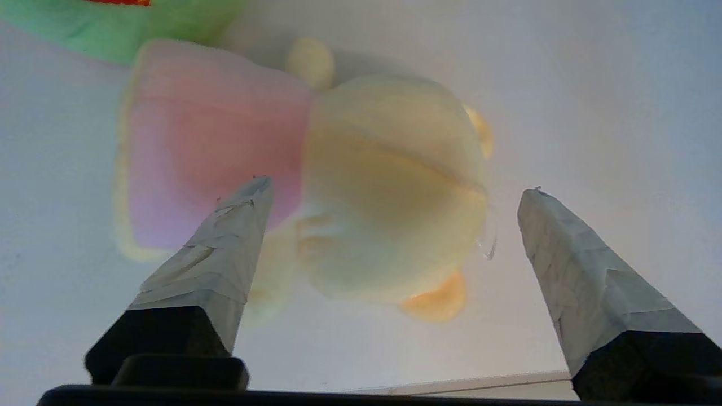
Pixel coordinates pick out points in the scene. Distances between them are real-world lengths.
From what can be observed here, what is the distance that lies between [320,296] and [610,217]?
233 millimetres

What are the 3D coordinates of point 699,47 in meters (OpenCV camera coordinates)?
(0.343, -0.164, 0.371)

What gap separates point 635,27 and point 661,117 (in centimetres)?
9.4

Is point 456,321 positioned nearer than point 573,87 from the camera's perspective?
Yes

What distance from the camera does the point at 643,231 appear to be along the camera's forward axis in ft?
0.95

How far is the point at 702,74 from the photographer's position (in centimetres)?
36.2

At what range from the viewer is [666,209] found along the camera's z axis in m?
0.30

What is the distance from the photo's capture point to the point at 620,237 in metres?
0.28

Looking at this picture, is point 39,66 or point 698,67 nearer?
point 39,66

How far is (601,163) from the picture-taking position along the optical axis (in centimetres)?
29.2

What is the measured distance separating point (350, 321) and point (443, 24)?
0.753 ft

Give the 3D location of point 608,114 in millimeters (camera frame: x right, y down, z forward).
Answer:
(210, -80, 309)

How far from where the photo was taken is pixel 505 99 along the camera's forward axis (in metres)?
0.28

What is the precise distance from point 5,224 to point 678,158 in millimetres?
479

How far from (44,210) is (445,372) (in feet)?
0.77

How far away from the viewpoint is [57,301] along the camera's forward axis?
0.17 metres

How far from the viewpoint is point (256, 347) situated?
0.634 feet

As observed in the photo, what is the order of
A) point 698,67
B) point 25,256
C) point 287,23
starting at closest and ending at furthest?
point 25,256 < point 287,23 < point 698,67

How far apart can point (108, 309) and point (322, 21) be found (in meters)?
0.22

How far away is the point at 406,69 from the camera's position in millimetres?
261

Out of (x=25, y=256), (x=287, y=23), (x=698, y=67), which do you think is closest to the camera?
(x=25, y=256)

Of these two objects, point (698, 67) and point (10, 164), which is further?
point (698, 67)

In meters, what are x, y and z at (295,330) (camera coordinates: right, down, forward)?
(-0.037, 0.067, 0.200)
